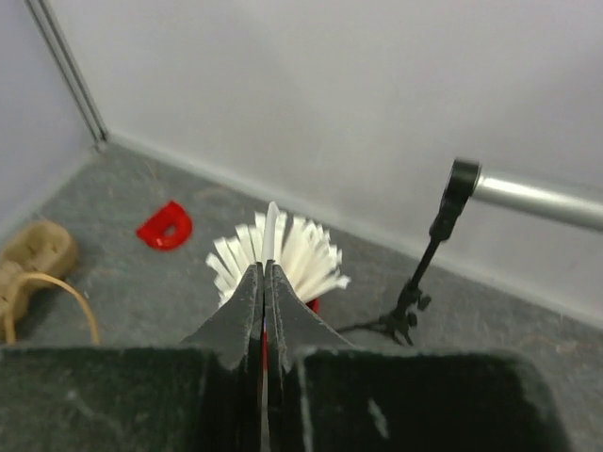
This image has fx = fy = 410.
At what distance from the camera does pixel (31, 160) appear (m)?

0.817

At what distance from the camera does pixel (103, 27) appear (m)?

0.702

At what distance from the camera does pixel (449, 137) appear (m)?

0.572

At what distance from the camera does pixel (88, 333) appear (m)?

0.630

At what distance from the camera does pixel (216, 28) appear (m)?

0.603

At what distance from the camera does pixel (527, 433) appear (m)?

0.031

